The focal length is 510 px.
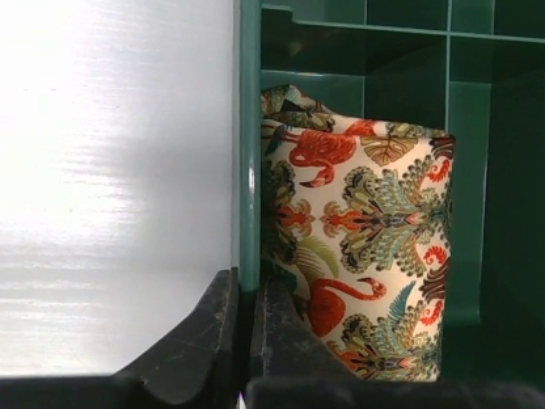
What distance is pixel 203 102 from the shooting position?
20.7 centimetres

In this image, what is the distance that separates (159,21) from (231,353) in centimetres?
15.6

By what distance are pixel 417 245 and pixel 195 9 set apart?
0.436 feet

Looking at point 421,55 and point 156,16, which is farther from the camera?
point 156,16

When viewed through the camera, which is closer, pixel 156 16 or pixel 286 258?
pixel 286 258

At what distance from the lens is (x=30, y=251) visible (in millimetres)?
196

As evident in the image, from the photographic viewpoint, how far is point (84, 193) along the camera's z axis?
20.0 centimetres

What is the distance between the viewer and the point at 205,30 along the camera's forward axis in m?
0.206

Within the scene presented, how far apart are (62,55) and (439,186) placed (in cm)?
14.8

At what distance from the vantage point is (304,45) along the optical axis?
0.581ft

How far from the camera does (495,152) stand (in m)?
0.221

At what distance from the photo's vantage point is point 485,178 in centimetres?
22.6

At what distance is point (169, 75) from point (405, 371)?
14.1 centimetres

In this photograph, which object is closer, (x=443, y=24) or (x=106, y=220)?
(x=443, y=24)

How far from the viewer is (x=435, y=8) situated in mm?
177

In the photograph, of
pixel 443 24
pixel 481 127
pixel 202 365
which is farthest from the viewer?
pixel 481 127

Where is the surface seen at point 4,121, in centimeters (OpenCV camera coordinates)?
(-10.1, -3.1, 19.3)

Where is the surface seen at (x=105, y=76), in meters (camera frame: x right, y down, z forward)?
(-0.065, -0.049, 0.200)

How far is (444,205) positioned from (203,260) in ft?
0.350

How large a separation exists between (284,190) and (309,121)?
1.9 centimetres

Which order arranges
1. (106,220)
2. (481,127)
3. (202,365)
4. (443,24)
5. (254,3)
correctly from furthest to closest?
(481,127) → (106,220) → (443,24) → (254,3) → (202,365)

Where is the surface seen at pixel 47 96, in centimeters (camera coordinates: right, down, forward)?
(-8.6, -4.1, 19.6)

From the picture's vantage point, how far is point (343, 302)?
13.2cm
